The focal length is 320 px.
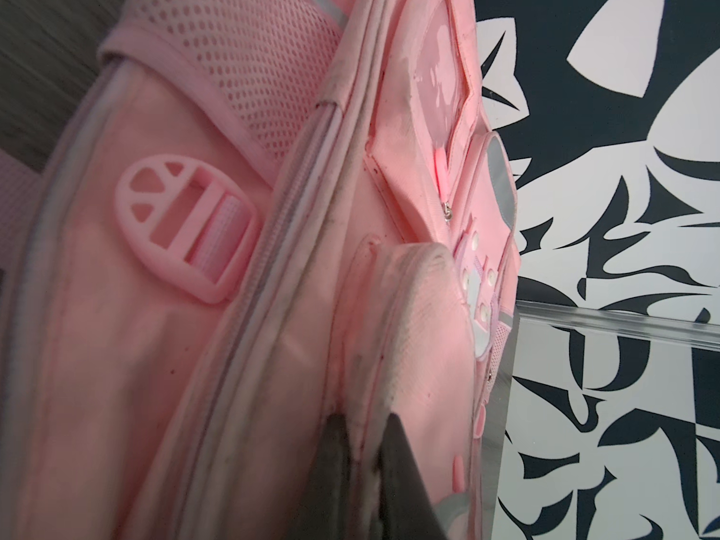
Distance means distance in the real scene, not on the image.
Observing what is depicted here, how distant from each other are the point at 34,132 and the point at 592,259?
27.02 inches

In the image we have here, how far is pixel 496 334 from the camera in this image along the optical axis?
0.331m

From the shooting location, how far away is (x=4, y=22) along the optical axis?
0.083m

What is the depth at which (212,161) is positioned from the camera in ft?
0.281

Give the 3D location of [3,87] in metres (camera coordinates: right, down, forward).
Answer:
(-0.097, -0.046, 0.085)

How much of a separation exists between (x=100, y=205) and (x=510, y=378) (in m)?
0.803

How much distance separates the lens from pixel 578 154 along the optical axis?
0.383 meters

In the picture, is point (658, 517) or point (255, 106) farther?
point (658, 517)

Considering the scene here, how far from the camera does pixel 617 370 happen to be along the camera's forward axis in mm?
677

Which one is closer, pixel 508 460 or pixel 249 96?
pixel 249 96

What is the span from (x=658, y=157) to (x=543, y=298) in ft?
1.427

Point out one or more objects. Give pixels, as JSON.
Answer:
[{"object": "bag", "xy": [196, 354]}]

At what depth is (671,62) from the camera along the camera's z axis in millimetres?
272

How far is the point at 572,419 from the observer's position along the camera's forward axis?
681mm

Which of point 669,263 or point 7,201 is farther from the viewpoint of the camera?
point 669,263

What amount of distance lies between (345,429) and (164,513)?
0.042m

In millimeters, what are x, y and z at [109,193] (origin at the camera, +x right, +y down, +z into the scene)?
(-54, -16, 68)

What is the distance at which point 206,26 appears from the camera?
0.255 feet
